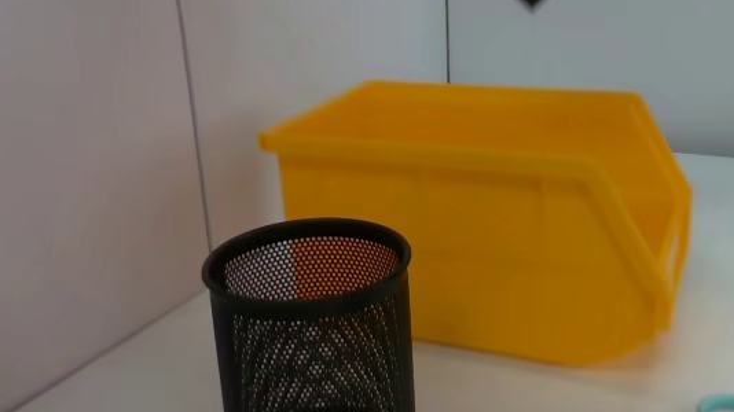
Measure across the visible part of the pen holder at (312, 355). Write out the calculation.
Actual size: about 7.6 cm
Edge pixels: (219, 364), (411, 357)
Size in the image = sqrt((411 - 219)^2 + (364 - 357)^2) = 192 px
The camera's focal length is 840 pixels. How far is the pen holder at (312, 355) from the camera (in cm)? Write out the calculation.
Depth = focal length * actual size / size in the image = 840 * 7.6 / 192 = 33.2 cm
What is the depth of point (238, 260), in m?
0.35
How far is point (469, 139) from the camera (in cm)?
54.2
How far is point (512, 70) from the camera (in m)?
0.86
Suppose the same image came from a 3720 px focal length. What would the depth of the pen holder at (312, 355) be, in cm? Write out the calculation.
Depth = focal length * actual size / size in the image = 3720 * 7.6 / 192 = 147.2 cm
